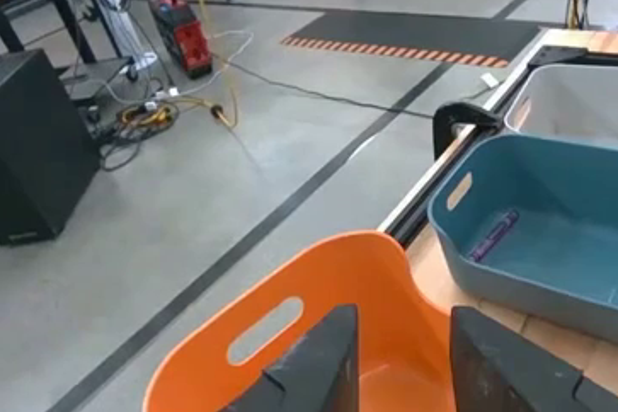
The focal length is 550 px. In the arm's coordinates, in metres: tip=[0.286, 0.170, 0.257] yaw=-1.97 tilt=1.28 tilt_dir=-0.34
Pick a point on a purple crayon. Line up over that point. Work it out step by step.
Purple crayon: pixel (491, 235)
Spot straight below the gripper: below the image
Error right in the image ≈ 0.069 m
Error up in the image ≈ 0.324 m
Image right, in the arm's axes = (cos(yaw), sin(yaw)) = (cos(-1.97), sin(-1.97)) = (-0.389, -0.921)
Image up, in the arm's axes = (-sin(yaw), cos(yaw)) = (0.921, -0.389)
Move = error right · image right + error up · image up = 0.069 · (-0.389, -0.921) + 0.324 · (0.921, -0.389) = (0.272, -0.190) m
Goal = tip + move = (0.286, 0.170) + (0.272, -0.190) = (0.558, -0.020) m
Distance to move = √(0.272² + (-0.190)²) = 0.332 m
Already lined up (within 0.02 m)? 0.332 ≥ 0.02, so no
